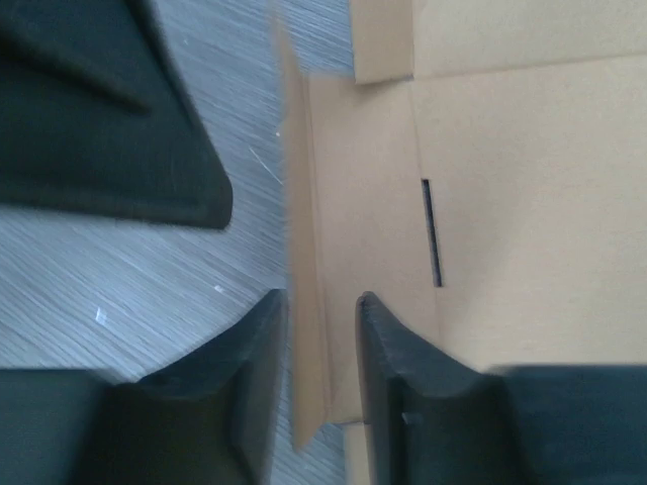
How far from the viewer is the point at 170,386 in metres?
0.071

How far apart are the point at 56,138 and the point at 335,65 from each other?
24.4 centimetres

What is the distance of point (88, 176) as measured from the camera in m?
0.076

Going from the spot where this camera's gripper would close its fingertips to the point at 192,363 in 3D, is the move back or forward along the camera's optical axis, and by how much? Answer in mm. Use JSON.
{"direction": "back", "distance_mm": 63}

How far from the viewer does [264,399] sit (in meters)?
0.093

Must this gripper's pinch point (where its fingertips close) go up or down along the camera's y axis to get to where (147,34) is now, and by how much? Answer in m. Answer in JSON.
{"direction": "up", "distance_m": 0.061}

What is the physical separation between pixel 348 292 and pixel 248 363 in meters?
0.155

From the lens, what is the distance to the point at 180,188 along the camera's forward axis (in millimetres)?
97

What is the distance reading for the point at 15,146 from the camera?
64mm

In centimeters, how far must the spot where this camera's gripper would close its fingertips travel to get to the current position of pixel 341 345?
8.6

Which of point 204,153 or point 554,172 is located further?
point 554,172

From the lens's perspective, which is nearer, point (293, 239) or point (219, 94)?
point (293, 239)

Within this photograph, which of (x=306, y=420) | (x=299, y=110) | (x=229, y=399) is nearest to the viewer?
(x=229, y=399)

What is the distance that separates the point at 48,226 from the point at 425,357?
0.866 ft

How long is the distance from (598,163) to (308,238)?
17.1 centimetres

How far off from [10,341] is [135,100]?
0.759 feet

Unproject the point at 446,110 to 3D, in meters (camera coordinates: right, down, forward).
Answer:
(0.075, -0.081, 0.268)

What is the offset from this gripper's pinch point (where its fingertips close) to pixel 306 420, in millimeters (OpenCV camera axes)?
(-7, 69, 68)

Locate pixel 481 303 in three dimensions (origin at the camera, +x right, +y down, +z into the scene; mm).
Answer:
(83, 32, 228)

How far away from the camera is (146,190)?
0.088m

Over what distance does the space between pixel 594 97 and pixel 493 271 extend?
0.424ft

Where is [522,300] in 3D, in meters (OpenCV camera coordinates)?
(0.104, 0.030, 0.226)

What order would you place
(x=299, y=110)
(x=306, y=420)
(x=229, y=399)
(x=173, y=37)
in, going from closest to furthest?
(x=229, y=399) < (x=306, y=420) < (x=299, y=110) < (x=173, y=37)

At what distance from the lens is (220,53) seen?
30.0 centimetres

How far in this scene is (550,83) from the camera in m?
0.267

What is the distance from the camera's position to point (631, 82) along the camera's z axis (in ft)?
0.860
